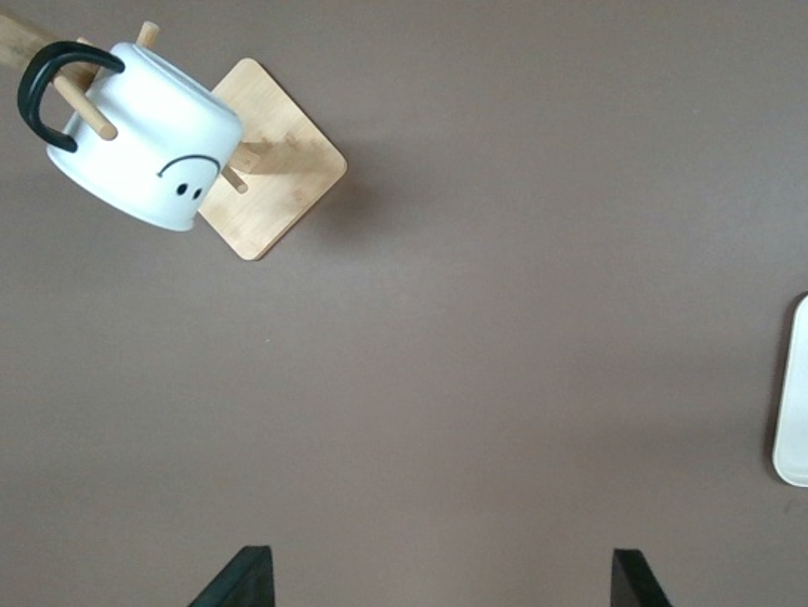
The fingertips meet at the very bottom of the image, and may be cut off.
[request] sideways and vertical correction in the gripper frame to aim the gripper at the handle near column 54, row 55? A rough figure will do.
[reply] 23 cm left; 22 cm up
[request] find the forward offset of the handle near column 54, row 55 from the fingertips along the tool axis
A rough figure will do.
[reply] 18 cm
